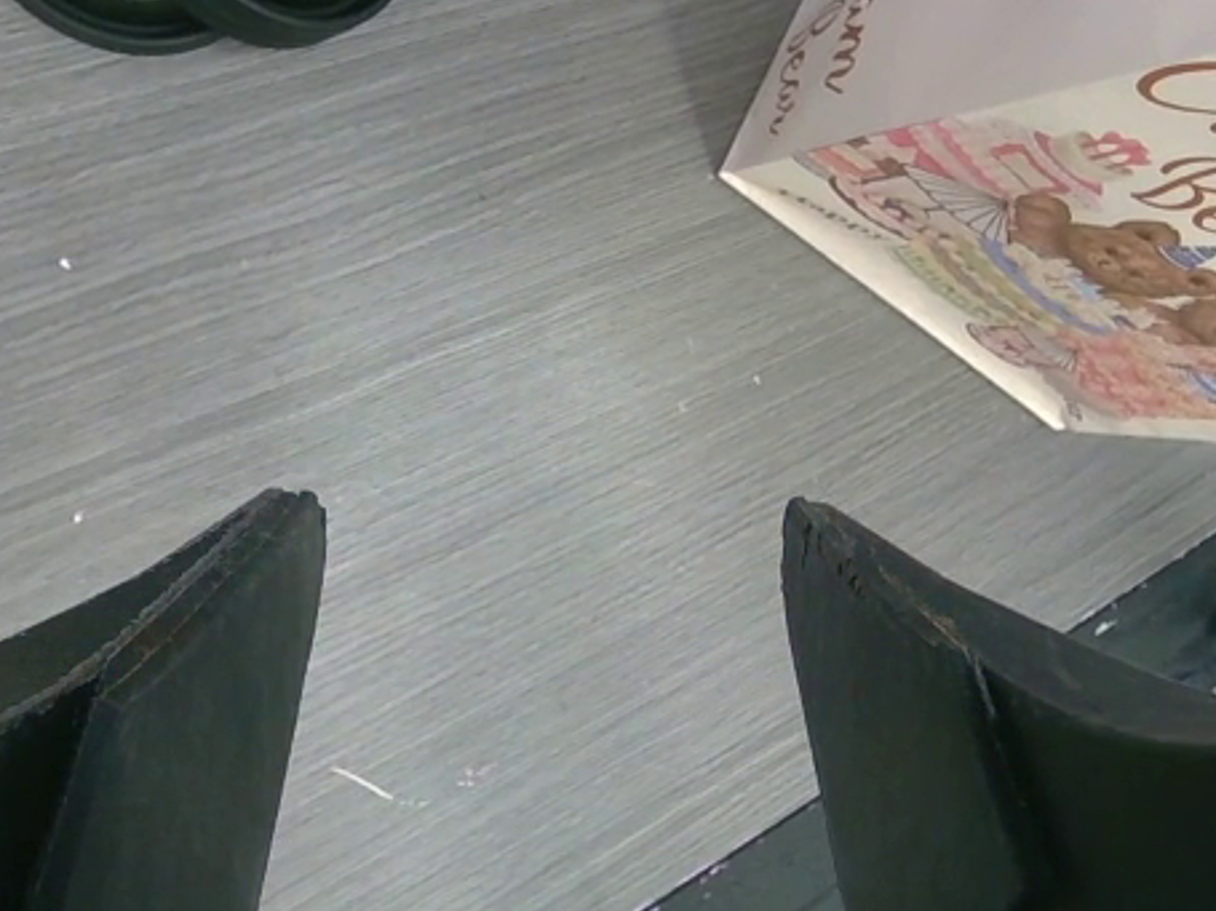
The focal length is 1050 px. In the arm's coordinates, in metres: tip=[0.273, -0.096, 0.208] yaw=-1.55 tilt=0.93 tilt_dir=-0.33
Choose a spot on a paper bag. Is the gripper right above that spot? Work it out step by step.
Paper bag: at (1089, 100)
Where the gripper would land: (291, 429)
Gap right in the image ~ 0.161 m
Gap up in the image ~ 0.085 m
Image right, in the arm's axes = (cos(yaw), sin(yaw)) = (cos(-1.55), sin(-1.55)) = (0.021, -1.000)
Image up, in the arm's axes = (-sin(yaw), cos(yaw)) = (1.000, 0.021)
Move = gap right * image right + gap up * image up = 0.161 * (0.021, -1.000) + 0.085 * (1.000, 0.021) = (0.088, -0.159) m
Target = tip + move = (0.273, -0.096) + (0.088, -0.159) = (0.361, -0.255) m
Distance to move = sqrt(0.088**2 + (-0.159)**2) = 0.182 m
Lined up (within 0.02 m)? 0.182 >= 0.02, so no
